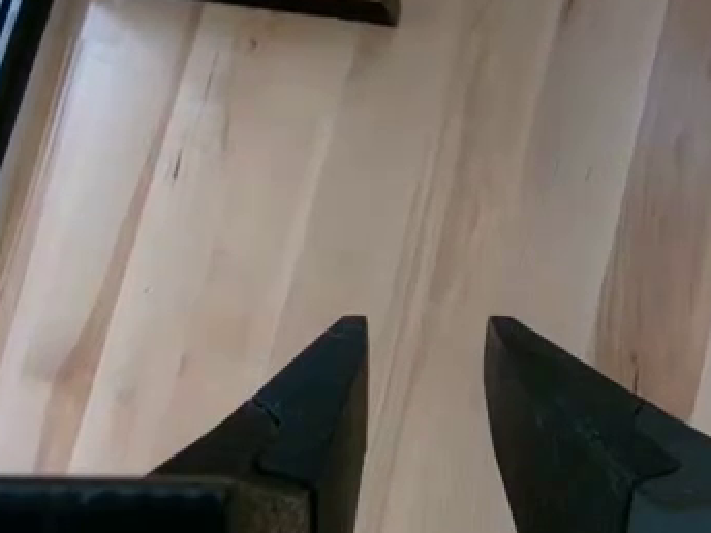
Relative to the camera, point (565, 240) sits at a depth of 11.1 inches.
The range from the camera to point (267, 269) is 12.5 inches.
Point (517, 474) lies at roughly 3.5 inches from the camera.
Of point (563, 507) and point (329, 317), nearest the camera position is point (563, 507).
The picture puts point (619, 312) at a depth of 10.7 inches.
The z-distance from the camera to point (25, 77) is 14.5 inches.
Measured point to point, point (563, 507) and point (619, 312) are 8.4 inches apart.
